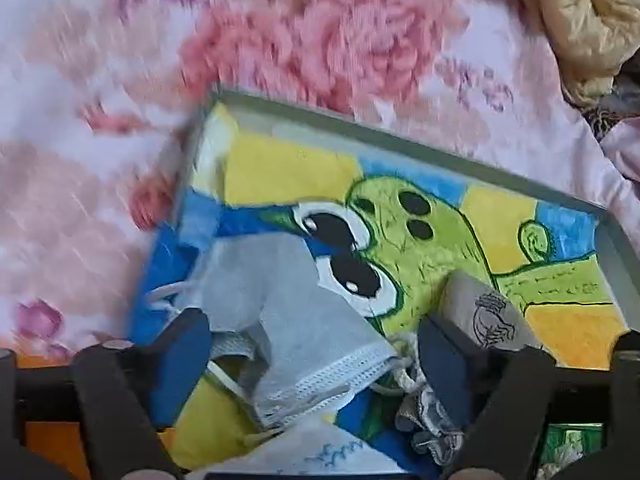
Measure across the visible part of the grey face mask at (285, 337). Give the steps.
Real size ≈ 9.4 cm
Opposite edges: (208, 249), (344, 405)
Size in pixels = √((344 - 208)² + (405 - 249)²) = 207 px
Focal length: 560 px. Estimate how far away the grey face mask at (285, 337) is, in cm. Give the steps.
Depth = focal length × real size / size in pixels = 560 × 9.4 / 207 = 25.4 cm
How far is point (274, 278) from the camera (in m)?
0.251
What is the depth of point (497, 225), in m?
0.414
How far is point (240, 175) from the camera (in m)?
0.349
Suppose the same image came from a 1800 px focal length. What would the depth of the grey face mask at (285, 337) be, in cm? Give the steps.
Depth = focal length × real size / size in pixels = 1800 × 9.4 / 207 = 81.7 cm
